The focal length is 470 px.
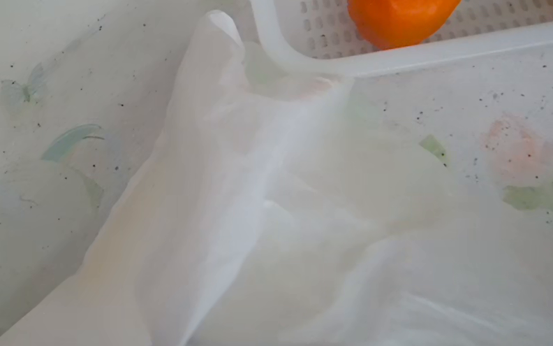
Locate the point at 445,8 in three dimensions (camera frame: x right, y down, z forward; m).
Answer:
(0.109, -0.106, 0.339)

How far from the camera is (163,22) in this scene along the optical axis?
1.298ft

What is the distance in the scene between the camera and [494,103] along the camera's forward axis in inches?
15.55

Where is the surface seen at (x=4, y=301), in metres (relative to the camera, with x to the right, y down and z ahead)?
(-0.211, 0.094, 0.344)

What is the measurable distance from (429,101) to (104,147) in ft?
0.851

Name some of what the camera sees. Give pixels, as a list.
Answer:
- plastic bag [353,321]

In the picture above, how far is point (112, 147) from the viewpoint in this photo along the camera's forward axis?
0.372 metres

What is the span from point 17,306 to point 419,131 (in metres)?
0.332

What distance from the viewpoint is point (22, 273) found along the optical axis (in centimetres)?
34.8

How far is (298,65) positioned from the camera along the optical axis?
11.03 inches

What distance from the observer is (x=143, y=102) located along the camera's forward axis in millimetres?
381

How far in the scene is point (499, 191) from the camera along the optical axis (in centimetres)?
38.1

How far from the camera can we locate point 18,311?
34.3cm
